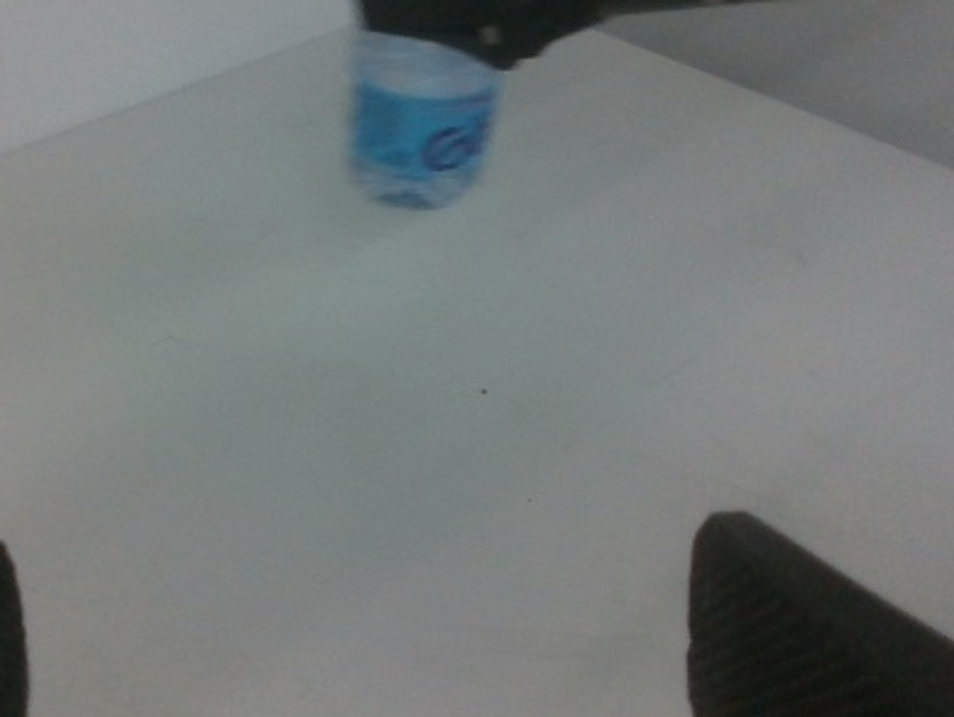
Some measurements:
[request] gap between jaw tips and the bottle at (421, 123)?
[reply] 44.0 cm
